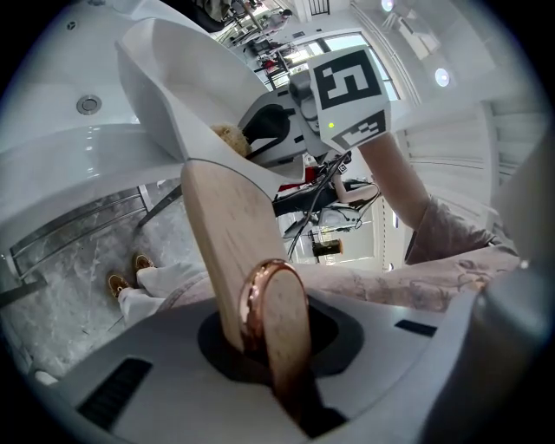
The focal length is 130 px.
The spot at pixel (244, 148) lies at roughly 0.147 metres from the camera.
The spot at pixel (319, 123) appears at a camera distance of 0.095 metres.
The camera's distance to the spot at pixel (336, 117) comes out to 0.085 metres.
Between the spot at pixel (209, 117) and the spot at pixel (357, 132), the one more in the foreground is the spot at pixel (357, 132).
